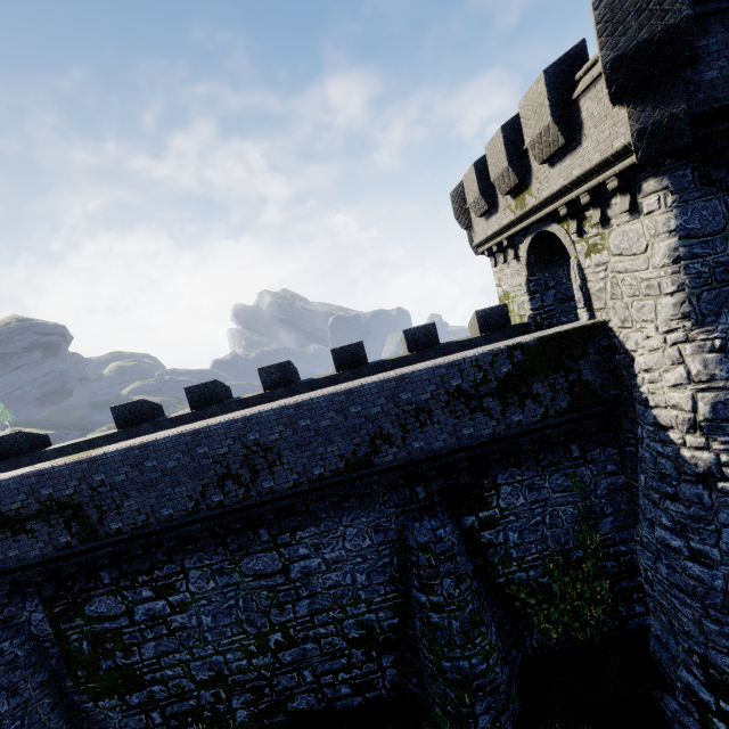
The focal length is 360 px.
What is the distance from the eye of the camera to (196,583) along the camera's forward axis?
37.1 feet

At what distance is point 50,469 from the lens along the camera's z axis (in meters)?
10.3

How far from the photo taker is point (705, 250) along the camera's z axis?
25.6 feet

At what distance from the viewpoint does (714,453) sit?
7973 mm

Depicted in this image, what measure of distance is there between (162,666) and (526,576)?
39.2 ft

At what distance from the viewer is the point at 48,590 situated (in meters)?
10.9

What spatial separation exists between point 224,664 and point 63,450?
391 inches

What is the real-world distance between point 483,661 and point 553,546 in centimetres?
397

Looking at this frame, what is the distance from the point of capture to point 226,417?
10680 mm

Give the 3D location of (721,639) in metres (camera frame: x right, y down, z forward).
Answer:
(8.33, 6.41, 8.50)

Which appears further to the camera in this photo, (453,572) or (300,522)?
(300,522)

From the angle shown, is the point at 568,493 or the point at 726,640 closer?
the point at 726,640

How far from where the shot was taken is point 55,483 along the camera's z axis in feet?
33.9

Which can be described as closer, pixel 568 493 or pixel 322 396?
pixel 322 396

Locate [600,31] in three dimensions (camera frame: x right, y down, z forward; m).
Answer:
(4.63, -6.53, 7.14)

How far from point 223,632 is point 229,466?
18.6 feet

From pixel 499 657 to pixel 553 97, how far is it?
15132 mm

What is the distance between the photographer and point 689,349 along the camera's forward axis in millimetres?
8070

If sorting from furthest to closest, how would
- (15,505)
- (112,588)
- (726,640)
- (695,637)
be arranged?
(112,588) → (15,505) → (695,637) → (726,640)

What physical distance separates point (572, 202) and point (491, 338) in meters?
5.54

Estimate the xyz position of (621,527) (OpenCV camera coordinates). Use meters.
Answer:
(8.25, 5.25, 11.71)

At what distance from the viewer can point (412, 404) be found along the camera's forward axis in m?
10.5

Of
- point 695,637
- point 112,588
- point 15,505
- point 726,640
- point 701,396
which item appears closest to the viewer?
point 701,396
